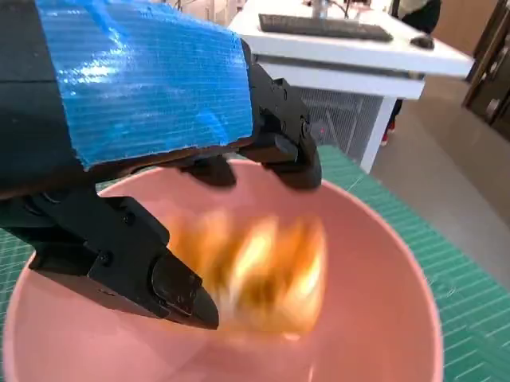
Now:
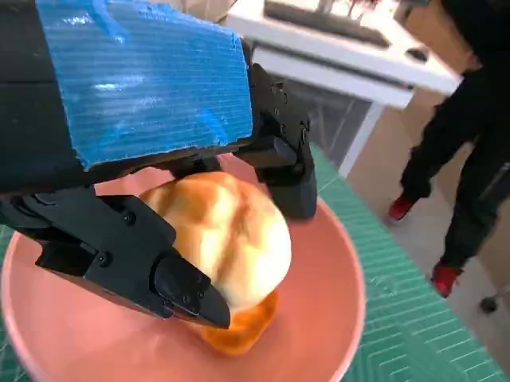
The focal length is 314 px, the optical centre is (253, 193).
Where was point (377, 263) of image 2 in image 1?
[425, 260]
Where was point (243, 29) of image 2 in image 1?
hidden
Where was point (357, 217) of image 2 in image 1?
[393, 214]
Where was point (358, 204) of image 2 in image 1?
[391, 200]
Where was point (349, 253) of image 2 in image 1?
[402, 251]
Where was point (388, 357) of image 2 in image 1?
[464, 368]
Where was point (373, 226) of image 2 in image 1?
[413, 221]
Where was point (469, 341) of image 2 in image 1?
out of view
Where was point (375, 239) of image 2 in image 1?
[418, 234]
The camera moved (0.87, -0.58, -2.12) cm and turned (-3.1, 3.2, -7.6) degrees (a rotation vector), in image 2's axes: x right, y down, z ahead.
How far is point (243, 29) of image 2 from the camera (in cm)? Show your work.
Match in image 1: hidden, so can't triangulate
Estimated depth ≈ 89.4 cm
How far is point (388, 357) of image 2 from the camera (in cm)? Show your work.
Match in image 1: (464, 368)
Lens distortion: small
Without the rotation = (464, 368) rotated by (3.1, -3.2, 7.6) degrees = (412, 365)
Parallax in x = 412 - 388 = 24 px
Pixels from centre = 412 - 253 = 159 px
Depth = (focal length * move right - pixels from centre * move ahead) / parallax = (314 * 0.87 - 159 * (-2.12)) / 24 = (273.18 - (-337.08)) / 24 = 610.26 / 24 = 25.4 cm
